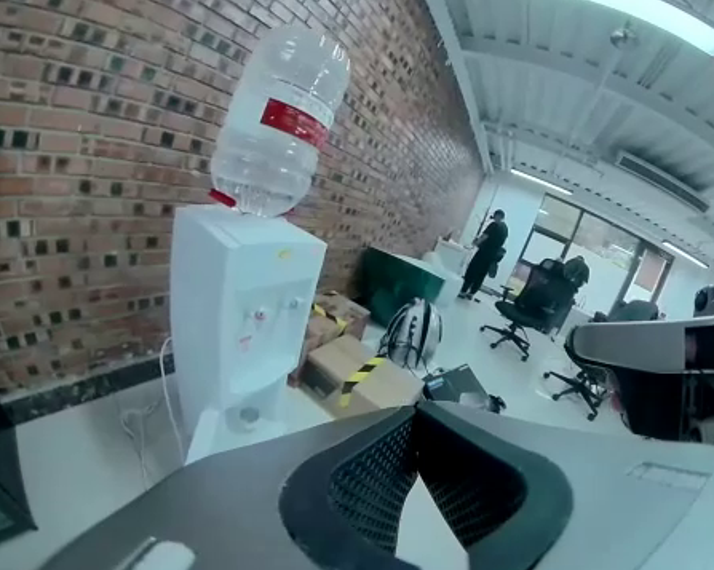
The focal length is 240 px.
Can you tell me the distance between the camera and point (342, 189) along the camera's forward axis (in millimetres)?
1421

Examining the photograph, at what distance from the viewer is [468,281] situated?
332.0cm

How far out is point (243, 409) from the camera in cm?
78.1

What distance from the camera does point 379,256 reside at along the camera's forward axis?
1.744 meters

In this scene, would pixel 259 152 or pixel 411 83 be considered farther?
pixel 411 83

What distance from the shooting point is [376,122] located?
51.72 inches

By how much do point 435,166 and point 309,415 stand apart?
2409 millimetres

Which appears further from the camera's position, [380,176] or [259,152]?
[380,176]

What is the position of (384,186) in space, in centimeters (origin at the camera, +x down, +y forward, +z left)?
(-75.3, 173.5, -18.8)

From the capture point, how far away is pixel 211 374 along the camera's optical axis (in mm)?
523

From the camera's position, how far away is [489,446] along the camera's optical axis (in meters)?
0.063

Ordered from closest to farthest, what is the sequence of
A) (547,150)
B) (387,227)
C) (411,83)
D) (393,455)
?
(393,455), (411,83), (387,227), (547,150)

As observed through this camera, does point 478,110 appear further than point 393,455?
Yes

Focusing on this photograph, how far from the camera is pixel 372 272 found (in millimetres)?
1906

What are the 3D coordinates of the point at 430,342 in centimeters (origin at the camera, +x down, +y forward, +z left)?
(34.7, 135.9, -42.6)

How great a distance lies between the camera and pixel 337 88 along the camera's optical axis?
0.462 m

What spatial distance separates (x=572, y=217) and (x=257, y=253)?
5.448 metres

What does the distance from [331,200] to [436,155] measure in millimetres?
1460

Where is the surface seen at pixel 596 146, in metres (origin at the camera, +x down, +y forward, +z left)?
(-1.821, 1.837, -2.974)

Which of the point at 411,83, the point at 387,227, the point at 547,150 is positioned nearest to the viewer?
the point at 411,83

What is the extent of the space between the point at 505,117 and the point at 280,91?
11.615 ft

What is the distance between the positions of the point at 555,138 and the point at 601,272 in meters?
3.005

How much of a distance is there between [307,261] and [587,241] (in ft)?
17.744
